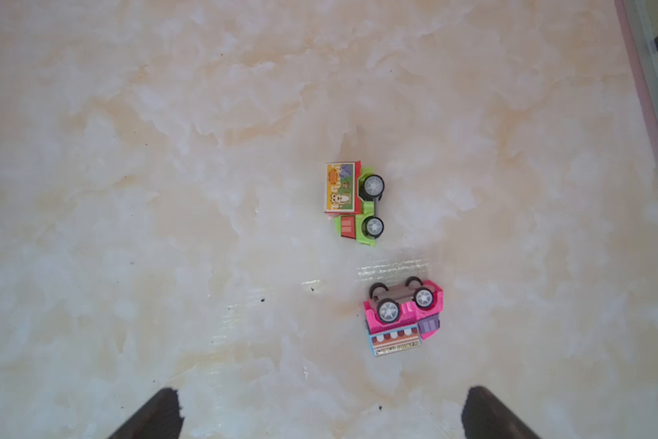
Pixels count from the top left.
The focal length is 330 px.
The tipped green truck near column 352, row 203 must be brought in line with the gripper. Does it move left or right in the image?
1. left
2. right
1. left
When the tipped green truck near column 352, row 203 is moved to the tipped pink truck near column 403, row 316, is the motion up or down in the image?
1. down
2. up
1. down
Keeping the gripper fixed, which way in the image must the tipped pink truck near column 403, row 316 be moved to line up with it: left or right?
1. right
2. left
2. left
